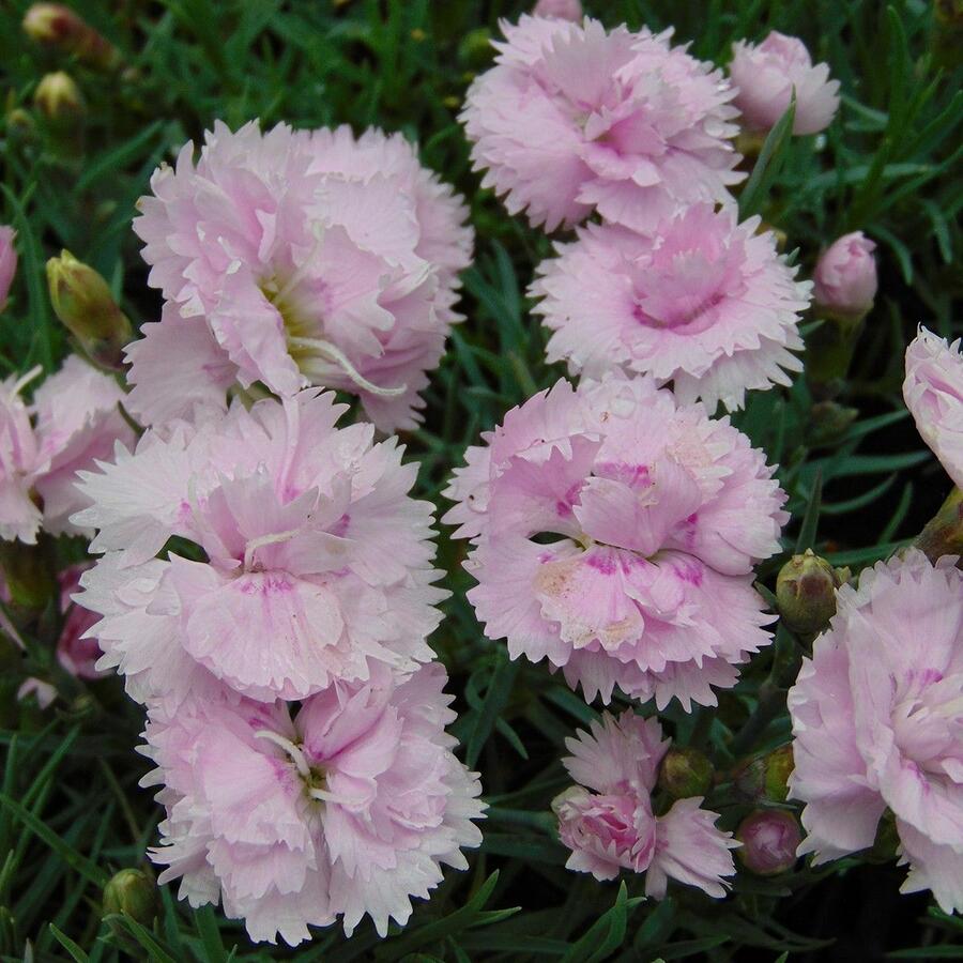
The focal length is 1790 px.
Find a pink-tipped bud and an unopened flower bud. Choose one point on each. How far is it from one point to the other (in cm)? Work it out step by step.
Pink-tipped bud: pixel (846, 277), depth: about 24.5 cm
Unopened flower bud: pixel (88, 309), depth: about 22.5 cm
Difference in the image plane: about 9.9 cm
Depth difference = 24.5 - 22.5 = 2.0 cm
Distance = sqrt(difference in the image plane^2 + depth difference^2) = sqrt(9.9^2 + 2.0^2) = 10.1 cm
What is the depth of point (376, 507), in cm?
20.3
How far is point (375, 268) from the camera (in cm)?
21.7
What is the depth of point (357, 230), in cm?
22.3
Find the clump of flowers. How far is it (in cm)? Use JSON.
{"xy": [259, 555], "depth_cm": 19.7}
